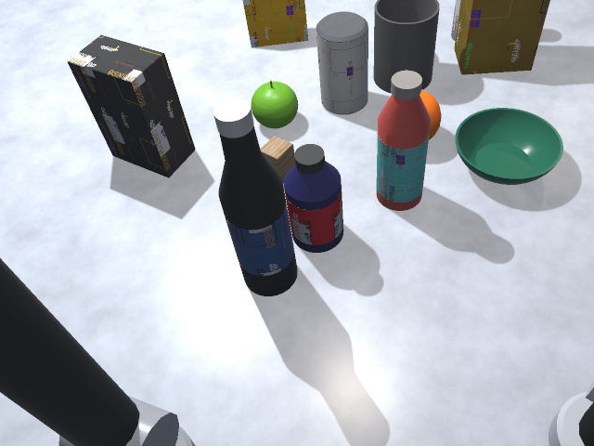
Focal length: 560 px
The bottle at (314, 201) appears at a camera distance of 0.56 m.
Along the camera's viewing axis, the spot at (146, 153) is 0.71 m out.
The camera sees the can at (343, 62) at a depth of 0.70 m.
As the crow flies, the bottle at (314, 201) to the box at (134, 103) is 0.25 m.
